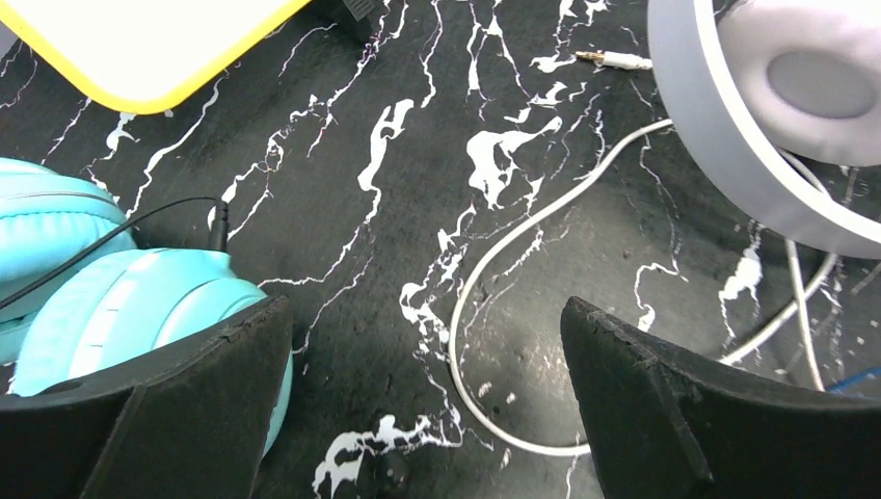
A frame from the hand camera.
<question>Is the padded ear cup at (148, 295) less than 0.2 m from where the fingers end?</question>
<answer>yes</answer>
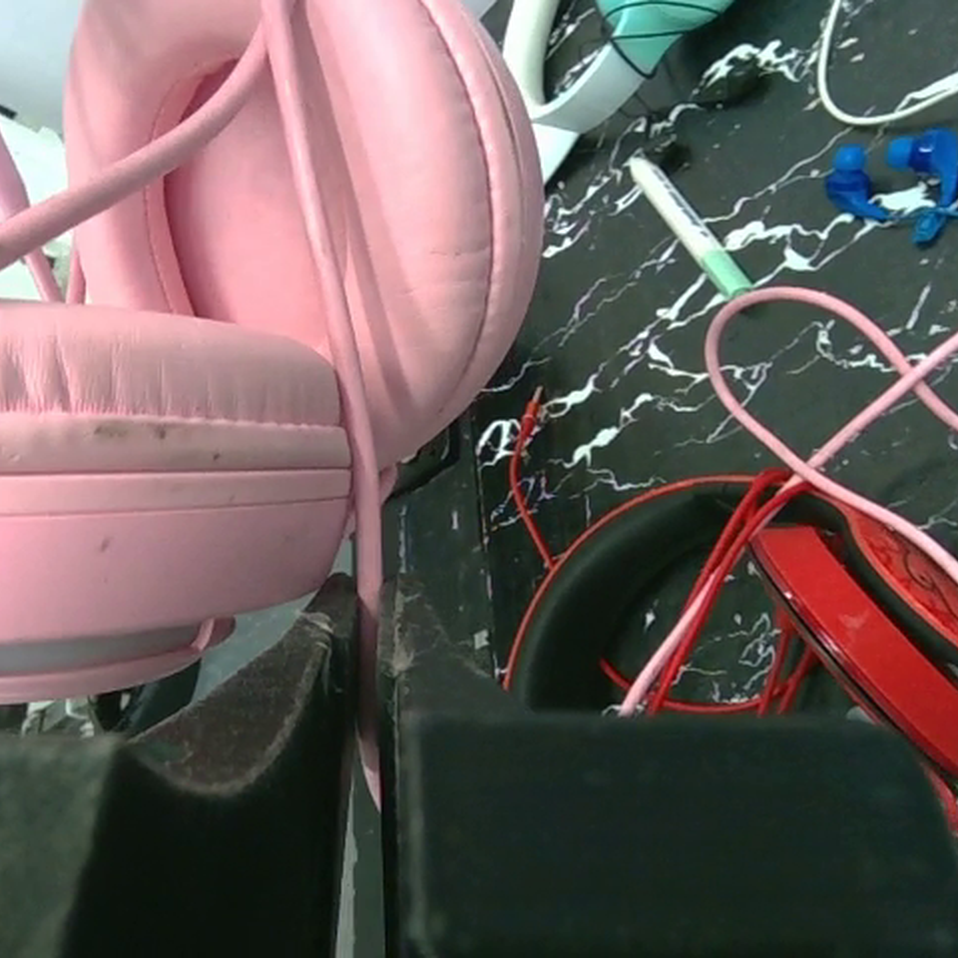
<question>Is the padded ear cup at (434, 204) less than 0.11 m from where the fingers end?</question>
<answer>yes</answer>
